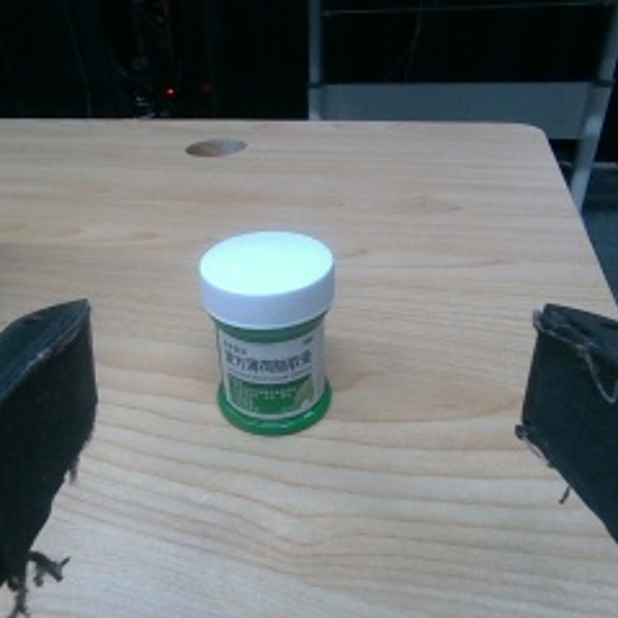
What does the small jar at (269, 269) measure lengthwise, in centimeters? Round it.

7 centimeters

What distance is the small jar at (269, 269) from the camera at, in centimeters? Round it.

17 centimeters

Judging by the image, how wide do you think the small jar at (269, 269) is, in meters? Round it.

0.03 meters

